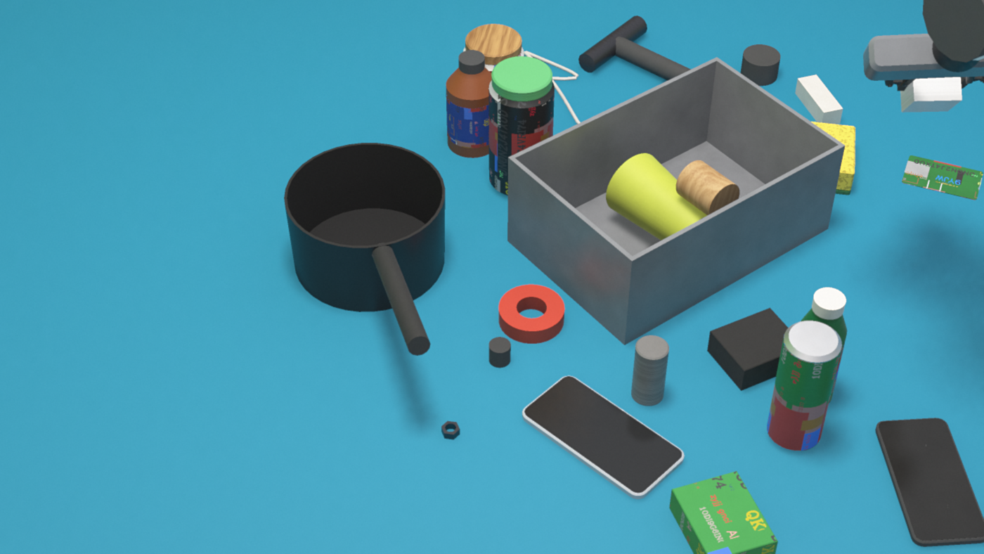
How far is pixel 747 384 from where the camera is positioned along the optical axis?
153.1 centimetres

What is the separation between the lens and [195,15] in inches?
79.27

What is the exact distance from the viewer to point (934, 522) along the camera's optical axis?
4.617 ft

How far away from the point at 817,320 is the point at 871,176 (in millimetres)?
388

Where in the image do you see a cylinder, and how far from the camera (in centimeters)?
(499, 352), 154.2 centimeters

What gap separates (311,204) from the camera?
1682 millimetres

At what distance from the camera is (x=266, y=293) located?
1.64m

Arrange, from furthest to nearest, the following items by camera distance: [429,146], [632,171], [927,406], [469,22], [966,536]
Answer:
[469,22] → [429,146] → [632,171] → [927,406] → [966,536]

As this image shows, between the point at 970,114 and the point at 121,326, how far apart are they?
40.82 inches

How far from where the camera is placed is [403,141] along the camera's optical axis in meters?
1.82

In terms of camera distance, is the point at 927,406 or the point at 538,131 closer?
the point at 927,406

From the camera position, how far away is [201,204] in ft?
5.71

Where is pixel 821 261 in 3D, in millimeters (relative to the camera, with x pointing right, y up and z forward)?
(362, 17, 1672)

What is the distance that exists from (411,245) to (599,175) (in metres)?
0.27

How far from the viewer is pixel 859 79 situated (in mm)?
1912

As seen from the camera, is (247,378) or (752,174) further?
(752,174)

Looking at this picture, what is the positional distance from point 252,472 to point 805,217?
65.6cm

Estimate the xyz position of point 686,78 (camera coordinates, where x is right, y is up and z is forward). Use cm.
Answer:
(21.9, 22.4, 172.1)
